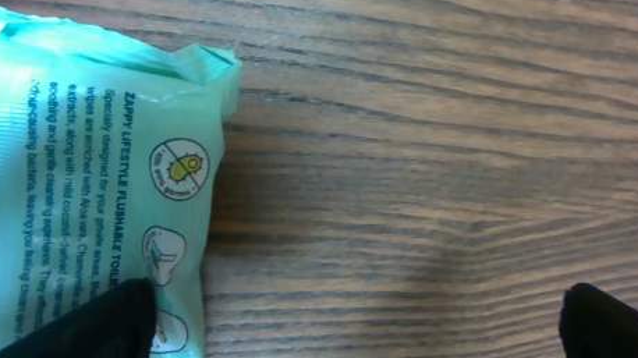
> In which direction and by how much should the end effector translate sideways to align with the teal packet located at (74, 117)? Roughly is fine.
Roughly 6 centimeters left for the teal packet located at (74, 117).
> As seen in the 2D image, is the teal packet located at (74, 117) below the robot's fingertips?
No.
